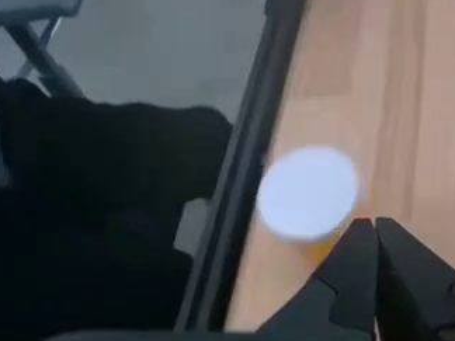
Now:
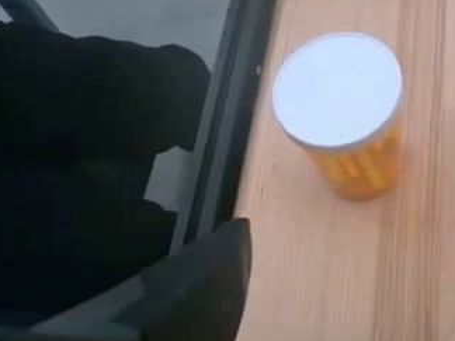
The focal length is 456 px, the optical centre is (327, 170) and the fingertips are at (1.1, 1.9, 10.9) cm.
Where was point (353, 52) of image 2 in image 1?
[321, 166]
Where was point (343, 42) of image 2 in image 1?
[316, 156]
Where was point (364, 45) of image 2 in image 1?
[332, 160]
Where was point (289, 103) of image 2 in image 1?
[272, 202]
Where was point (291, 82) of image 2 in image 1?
[274, 187]
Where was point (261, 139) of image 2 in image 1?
[261, 219]
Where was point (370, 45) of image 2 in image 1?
[336, 159]
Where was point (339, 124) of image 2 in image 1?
[307, 222]
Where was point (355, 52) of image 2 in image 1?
[323, 167]
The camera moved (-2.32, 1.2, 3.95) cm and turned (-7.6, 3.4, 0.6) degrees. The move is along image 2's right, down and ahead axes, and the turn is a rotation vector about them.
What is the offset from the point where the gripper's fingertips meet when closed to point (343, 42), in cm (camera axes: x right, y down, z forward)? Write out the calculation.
Match in image 1: (316, 156)
Lens distortion: small
With the camera's turn undone = (316, 156) rotated by (7.6, -3.4, -0.6) degrees = (288, 95)
Disparity in x = 288 - 343 = -55 px
Pixels from centre = 288 - 327 = -39 px
Depth = (focal length * move right - pixels from centre * move ahead) / disparity = (456 * (-2.32) - (-39) * 3.95) / (-55) = (-1057.92 - (-154.05)) / (-55) = -903.87 / (-55) = 16.4 cm
Right of the camera = (x - centre x) * depth / focal length = (343 - 327) * 16.4 / 456 = 0.6 cm
Down from the camera = (y - centre y) * depth / focal length = (42 - 170) * 16.4 / 456 = -4.6 cm
Offset = (right, down, depth) - fingertips = (0.6, -4.6, 16.4) - (1.1, 1.9, 10.9) = (-0.5, -6.5, 5.5) cm
If I closed now, would that point be between the fingertips? no
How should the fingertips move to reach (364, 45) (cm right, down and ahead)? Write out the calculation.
Match in image 1: (332, 160)
Lens distortion: small
With the camera's turn undone = (332, 160) rotated by (7.6, -3.4, -0.6) degrees = (304, 99)
Disparity in x = 304 - 364 = -60 px
Pixels from centre = 304 - 327 = -23 px
Depth = (focal length * move right - pixels from centre * move ahead) / disparity = (456 * (-2.32) - (-23) * 3.95) / (-60) = (-1057.92 - (-90.85)) / (-60) = -967.07 / (-60) = 16.1 cm
Right of the camera = (x - centre x) * depth / focal length = (364 - 327) * 16.1 / 456 = 1.3 cm
Down from the camera = (y - centre y) * depth / focal length = (45 - 170) * 16.1 / 456 = -4.4 cm
Offset = (right, down, depth) - fingertips = (1.3, -4.4, 16.1) - (1.1, 1.9, 10.9) = (0.2, -6.3, 5.2) cm
If I closed now, would that point be between the fingertips? no
